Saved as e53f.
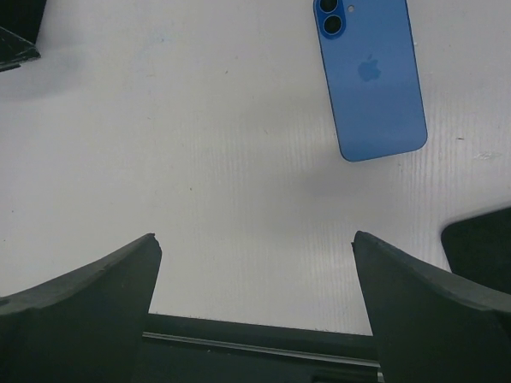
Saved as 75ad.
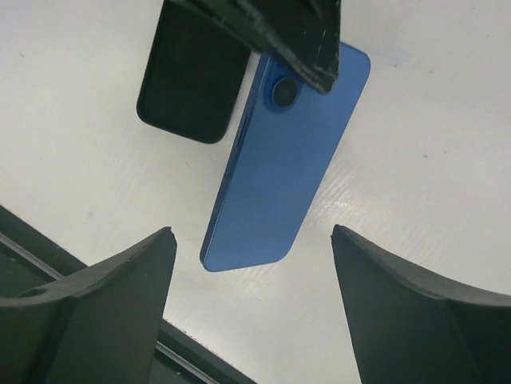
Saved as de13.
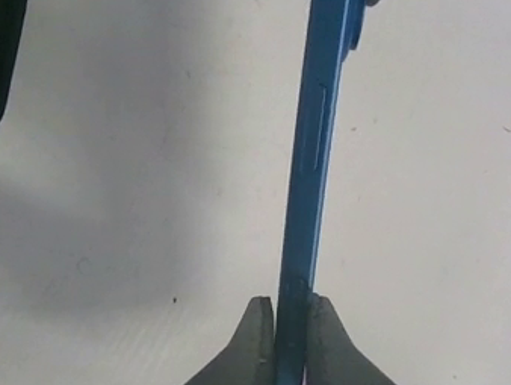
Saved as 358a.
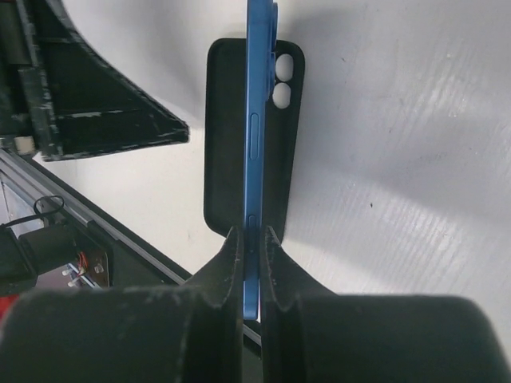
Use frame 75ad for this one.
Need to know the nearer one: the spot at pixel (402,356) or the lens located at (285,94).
spot at pixel (402,356)
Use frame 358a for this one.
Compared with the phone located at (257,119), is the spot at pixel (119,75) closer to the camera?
No.
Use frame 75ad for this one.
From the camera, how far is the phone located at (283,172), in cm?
17.9
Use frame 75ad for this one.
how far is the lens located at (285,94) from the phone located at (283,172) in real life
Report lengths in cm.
4.4
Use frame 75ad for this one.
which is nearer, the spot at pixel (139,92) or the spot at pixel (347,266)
spot at pixel (347,266)
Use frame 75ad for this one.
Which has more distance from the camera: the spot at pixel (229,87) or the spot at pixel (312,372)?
spot at pixel (312,372)
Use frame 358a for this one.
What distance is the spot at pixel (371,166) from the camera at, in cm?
18.5
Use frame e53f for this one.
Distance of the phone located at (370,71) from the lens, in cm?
27.5
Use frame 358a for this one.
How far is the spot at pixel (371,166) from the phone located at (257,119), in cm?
9.7
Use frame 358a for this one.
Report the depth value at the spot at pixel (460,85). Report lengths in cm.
14.9
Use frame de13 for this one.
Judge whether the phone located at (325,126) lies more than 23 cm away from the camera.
No.
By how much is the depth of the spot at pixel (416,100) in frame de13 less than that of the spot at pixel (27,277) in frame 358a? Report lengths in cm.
7.3
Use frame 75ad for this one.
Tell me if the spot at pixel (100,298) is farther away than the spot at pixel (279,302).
No.
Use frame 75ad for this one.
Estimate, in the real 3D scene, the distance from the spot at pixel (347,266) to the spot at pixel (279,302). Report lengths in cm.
17.4
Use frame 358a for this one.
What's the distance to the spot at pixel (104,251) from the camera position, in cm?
41.1
